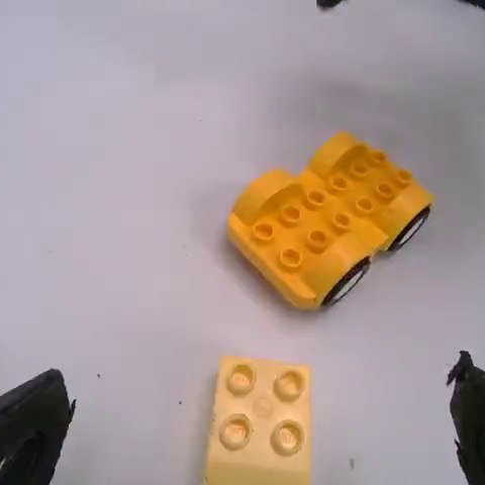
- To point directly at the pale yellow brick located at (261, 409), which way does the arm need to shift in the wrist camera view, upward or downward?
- down
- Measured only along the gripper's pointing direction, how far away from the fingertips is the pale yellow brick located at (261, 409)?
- 2 cm
